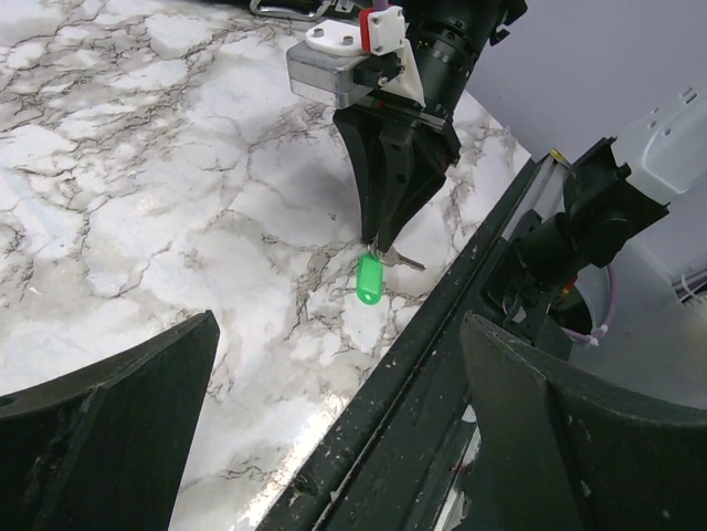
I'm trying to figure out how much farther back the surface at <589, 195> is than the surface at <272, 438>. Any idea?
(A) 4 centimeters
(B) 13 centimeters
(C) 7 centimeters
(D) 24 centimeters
(B) 13 centimeters
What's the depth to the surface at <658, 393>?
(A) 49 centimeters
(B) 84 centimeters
(A) 49 centimeters
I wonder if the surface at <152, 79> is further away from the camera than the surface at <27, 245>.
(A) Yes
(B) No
(A) Yes
